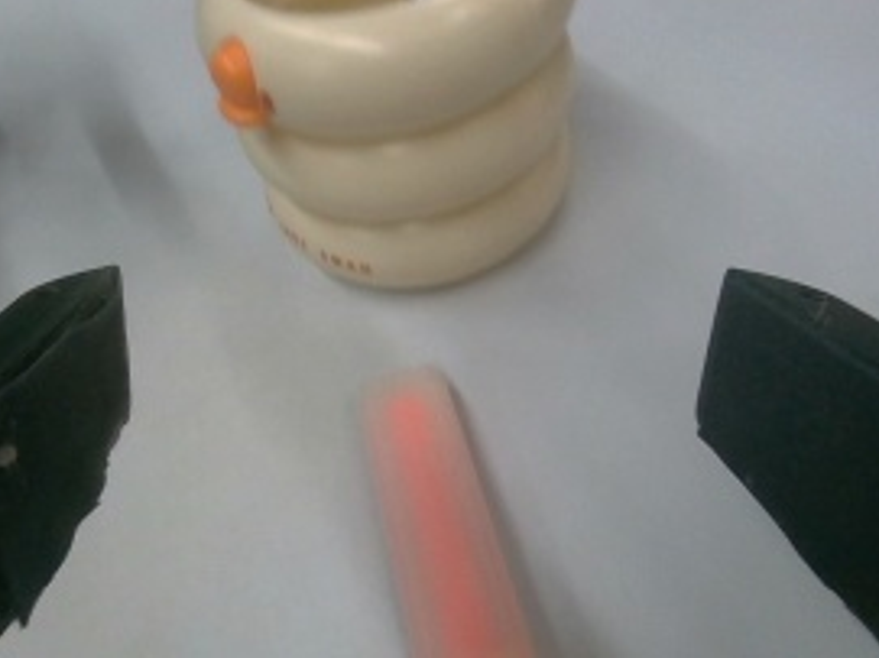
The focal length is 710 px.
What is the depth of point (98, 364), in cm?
8.2
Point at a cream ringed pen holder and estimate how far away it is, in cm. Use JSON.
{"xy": [394, 89], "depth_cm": 16.1}
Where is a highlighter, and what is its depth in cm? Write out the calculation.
Location: (442, 526)
Edge pixels: (387, 541), (493, 510)
Size in pixels = √((493 - 387)² + (541 - 510)²) = 110 px
Real size ≈ 2.8 cm
Depth = focal length · real size / size in pixels = 710 · 2.8 / 110 = 18.1 cm
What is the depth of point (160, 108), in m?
0.32
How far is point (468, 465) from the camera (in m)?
0.18
